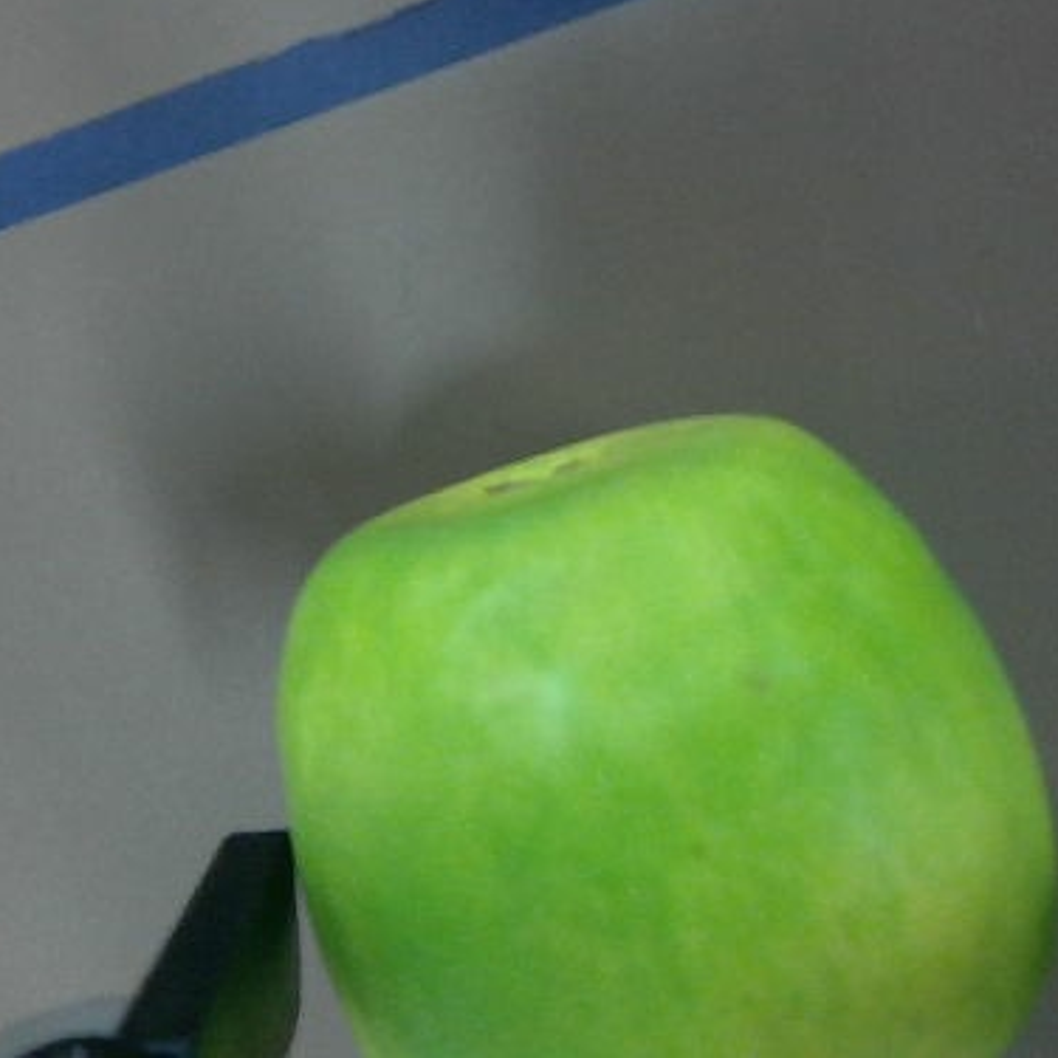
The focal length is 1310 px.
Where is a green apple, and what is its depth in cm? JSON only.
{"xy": [664, 774], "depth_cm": 12.7}
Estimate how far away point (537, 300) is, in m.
0.180
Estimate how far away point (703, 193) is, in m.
0.178
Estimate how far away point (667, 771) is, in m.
0.127
